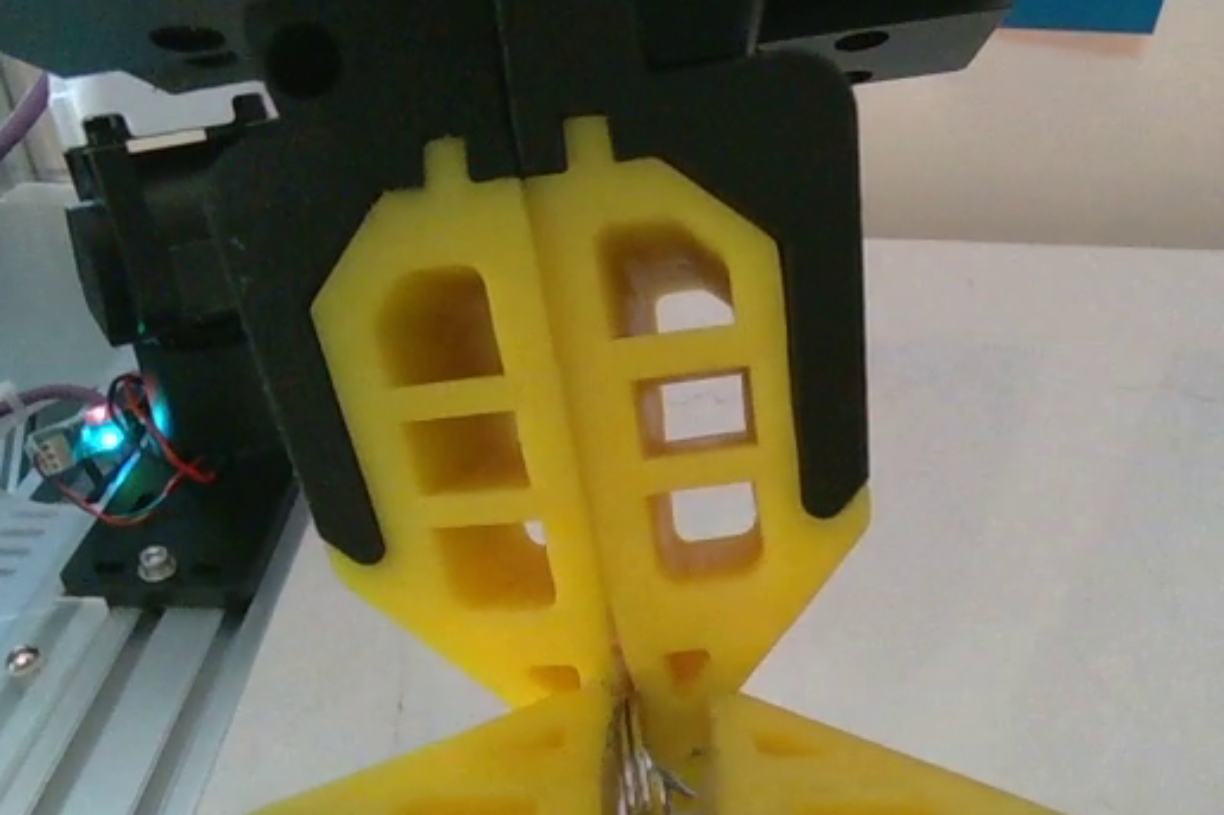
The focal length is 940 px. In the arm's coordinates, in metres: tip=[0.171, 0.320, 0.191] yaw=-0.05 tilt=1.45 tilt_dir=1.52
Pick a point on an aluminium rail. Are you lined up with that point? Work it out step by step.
Aluminium rail: at (65, 721)
Where the gripper would land if it went straight down: (662, 735)
Error right in the picture ≈ -0.181 m
Error up in the picture ≈ 0.129 m
Picture right, in the arm's axes = (cos(yaw), sin(yaw)) = (cos(-0.05), sin(-0.05)) = (0.999, -0.050)
Picture up, in the arm's axes = (-sin(yaw), cos(yaw)) = (0.050, 0.999)
Move = error right · picture right + error up · picture up = -0.181 · (0.999, -0.050) + 0.129 · (0.050, 0.999) = (-0.174, 0.138) m
Goal = tip + move = (0.171, 0.320) + (-0.174, 0.138) = (-0.003, 0.458) m
Distance to move = √((-0.174)² + 0.138²) = 0.222 m
Lined up (within 0.02 m)? 0.222 ≥ 0.02, so no
